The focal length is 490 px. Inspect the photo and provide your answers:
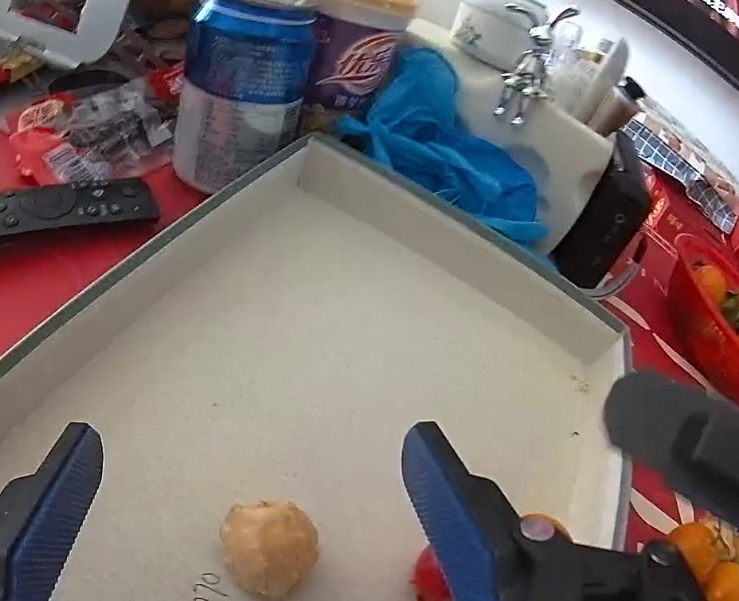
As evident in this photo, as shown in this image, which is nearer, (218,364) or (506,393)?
(218,364)

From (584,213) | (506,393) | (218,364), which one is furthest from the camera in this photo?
(584,213)

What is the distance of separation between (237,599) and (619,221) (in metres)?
0.289

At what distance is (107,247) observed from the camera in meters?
0.199

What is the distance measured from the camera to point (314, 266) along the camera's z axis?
9.15 inches

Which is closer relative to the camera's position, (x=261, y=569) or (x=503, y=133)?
(x=261, y=569)

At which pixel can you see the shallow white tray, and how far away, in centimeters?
(409,317), 23.3 centimeters

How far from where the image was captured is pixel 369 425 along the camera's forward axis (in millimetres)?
184

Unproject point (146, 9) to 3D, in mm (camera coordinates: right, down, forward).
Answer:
(-156, -226, 296)

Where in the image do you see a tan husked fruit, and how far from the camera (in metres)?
[270,549], 0.118 metres

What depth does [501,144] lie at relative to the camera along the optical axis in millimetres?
289

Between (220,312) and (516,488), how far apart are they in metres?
0.144

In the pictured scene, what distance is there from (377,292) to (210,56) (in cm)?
13.6

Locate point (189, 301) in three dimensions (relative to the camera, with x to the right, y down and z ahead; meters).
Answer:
(-0.073, 0.000, 0.190)

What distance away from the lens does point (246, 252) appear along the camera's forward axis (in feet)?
0.728

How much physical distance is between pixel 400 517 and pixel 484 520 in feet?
0.294

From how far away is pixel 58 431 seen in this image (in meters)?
0.132

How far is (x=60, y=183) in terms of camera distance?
20.6 centimetres

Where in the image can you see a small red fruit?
(429, 579)

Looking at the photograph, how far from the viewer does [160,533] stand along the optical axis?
4.96 inches
